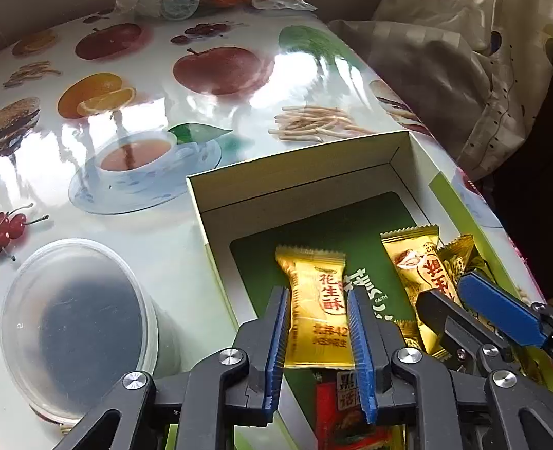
Prompt: Estimate how far from the lens the surface at 132,253 is.
Options: 16.8 cm | 9.4 cm
Response: 16.8 cm

Prompt: Tell me the distance from the camera to the surface at 139,106.
Options: 22.6 cm | 70.0 cm | 123.3 cm | 39.8 cm
Response: 22.6 cm

Prompt: Estimate how far from the lens the surface at 532,359 is.
Options: 18.7 cm | 27.5 cm | 12.7 cm | 40.5 cm
Response: 12.7 cm

Prompt: Is the separation between the surface at 517,164 and the camera under 40 cm?
Options: Yes | No
Response: No

